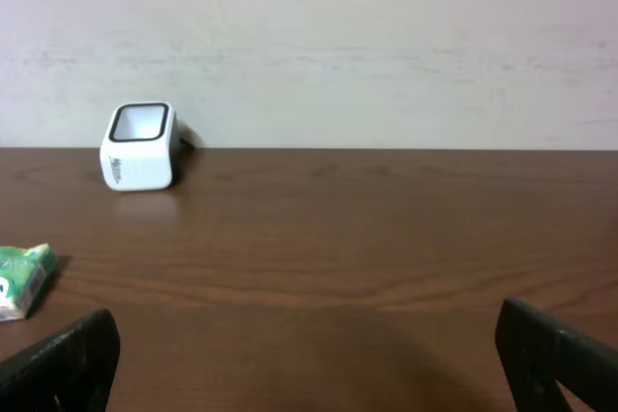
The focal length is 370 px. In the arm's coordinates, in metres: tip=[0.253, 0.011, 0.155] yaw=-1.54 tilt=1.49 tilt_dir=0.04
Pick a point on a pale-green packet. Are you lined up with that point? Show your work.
Pale-green packet: at (1, 286)
Where the gripper would land if it went straight down: below the picture
Offset right in the picture: about -0.246 m
Offset up in the picture: about 0.159 m
Picture right, in the arm's axes = (cos(yaw), sin(yaw)) = (cos(-1.54), sin(-1.54)) = (0.031, -1.000)
Picture up, in the arm's axes = (-sin(yaw), cos(yaw)) = (1.000, 0.031)
Move = offset right * picture right + offset up * picture up = -0.246 * (0.031, -1.000) + 0.159 * (1.000, 0.031) = (0.151, 0.251) m
Target = tip + move = (0.253, 0.011) + (0.151, 0.251) = (0.404, 0.262) m
Length of the move = sqrt(0.151^2 + 0.251^2) = 0.293 m
Lined up (within 0.02 m)? 0.293 >= 0.02, so no
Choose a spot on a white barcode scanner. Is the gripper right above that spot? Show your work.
White barcode scanner: at (141, 143)
Where the gripper would land if it went straight down: below the picture
Offset right in the picture: about -0.207 m
Offset up in the picture: about 0.380 m
Picture right, in the arm's axes = (cos(yaw), sin(yaw)) = (cos(-1.54), sin(-1.54)) = (0.031, -1.000)
Picture up, in the arm's axes = (-sin(yaw), cos(yaw)) = (1.000, 0.031)
Move = offset right * picture right + offset up * picture up = -0.207 * (0.031, -1.000) + 0.380 * (1.000, 0.031) = (0.374, 0.219) m
Target = tip + move = (0.253, 0.011) + (0.374, 0.219) = (0.627, 0.230) m
Length of the move = sqrt(0.374^2 + 0.219^2) = 0.433 m
Lined up (within 0.02 m)? 0.433 >= 0.02, so no
